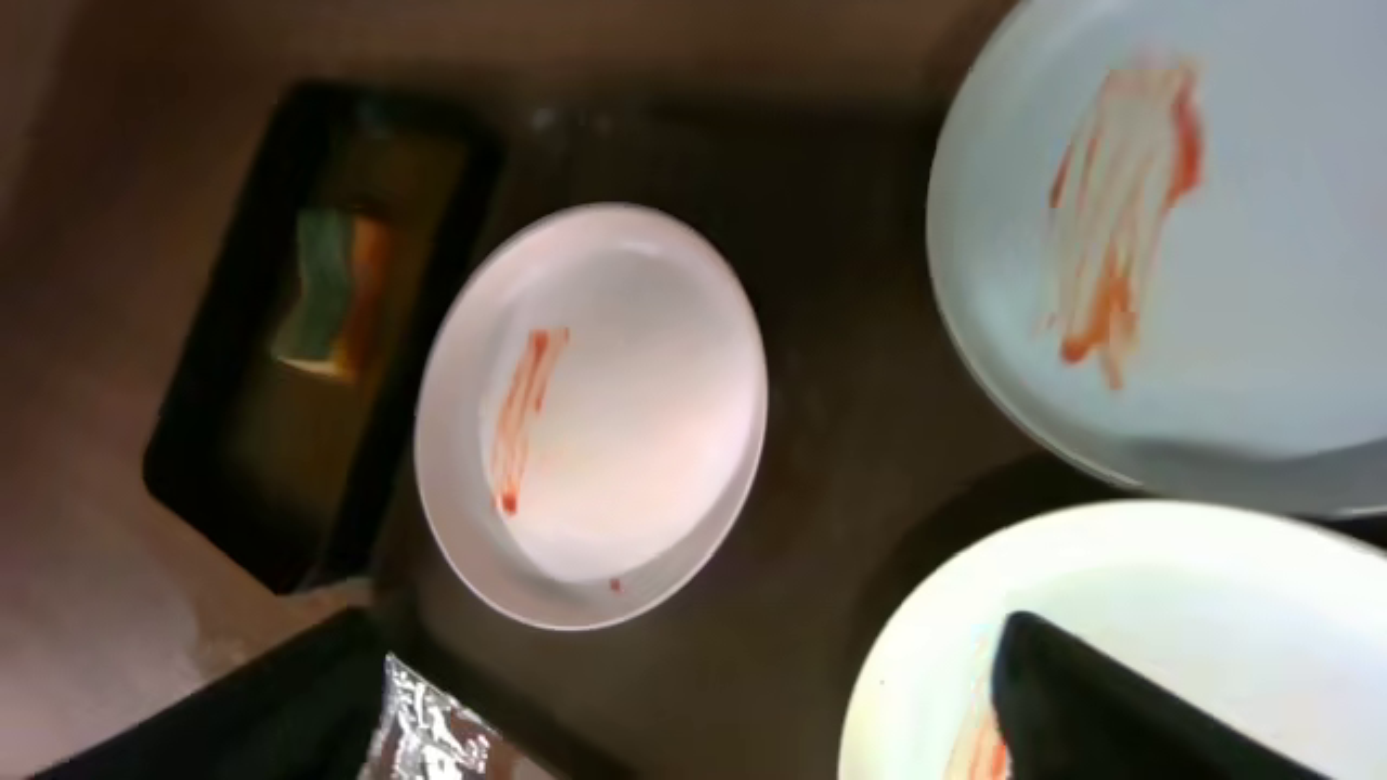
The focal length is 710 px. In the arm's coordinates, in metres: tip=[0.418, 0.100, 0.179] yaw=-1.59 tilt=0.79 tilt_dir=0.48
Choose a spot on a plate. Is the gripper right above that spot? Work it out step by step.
Plate: at (590, 432)
Going straight down, the gripper lands at: (896, 599)
Error right in the image ~ -0.140 m
Error up in the image ~ 0.071 m
Image right, in the arm's axes = (cos(yaw), sin(yaw)) = (cos(-1.59), sin(-1.59)) = (-0.019, -1.000)
Image up, in the arm's axes = (-sin(yaw), cos(yaw)) = (1.000, -0.019)
Move = error right * image right + error up * image up = -0.140 * (-0.019, -1.000) + 0.071 * (1.000, -0.019) = (0.074, 0.139) m
Goal = tip + move = (0.418, 0.100) + (0.074, 0.139) = (0.492, 0.239) m
Length of the move = sqrt(0.074**2 + 0.139**2) = 0.157 m
Lined up (within 0.02 m)? 0.157 >= 0.02, so no
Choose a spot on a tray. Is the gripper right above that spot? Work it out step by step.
Tray: at (276, 443)
Going straight down, the gripper lands at: (896, 599)
Error right in the image ~ -0.381 m
Error up in the image ~ 0.082 m
Image right, in the arm's axes = (cos(yaw), sin(yaw)) = (cos(-1.59), sin(-1.59)) = (-0.019, -1.000)
Image up, in the arm's axes = (-sin(yaw), cos(yaw)) = (1.000, -0.019)
Move = error right * image right + error up * image up = -0.381 * (-0.019, -1.000) + 0.082 * (1.000, -0.019) = (0.089, 0.379) m
Goal = tip + move = (0.418, 0.100) + (0.089, 0.379) = (0.507, 0.479) m
Length of the move = sqrt(0.089**2 + 0.379**2) = 0.389 m
Lined up (within 0.02 m)? 0.389 >= 0.02, so no
